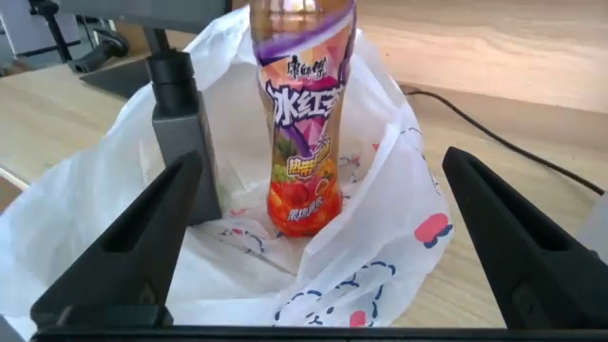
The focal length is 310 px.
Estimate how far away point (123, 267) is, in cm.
6.9
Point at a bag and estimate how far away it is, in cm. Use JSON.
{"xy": [258, 278], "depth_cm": 22.3}
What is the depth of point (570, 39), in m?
0.41
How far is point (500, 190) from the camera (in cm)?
9.7
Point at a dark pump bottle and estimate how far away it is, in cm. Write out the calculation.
Pixel: (180, 123)
Edges: (159, 142), (208, 131)
Apparent size = sqrt((208 - 159)**2 + (142 - 131)**2) = 50 px
Physical size ~ 3.5 cm
Distance = focal length * physical size / apparent size = 310 * 3.5 / 50 = 21.7 cm
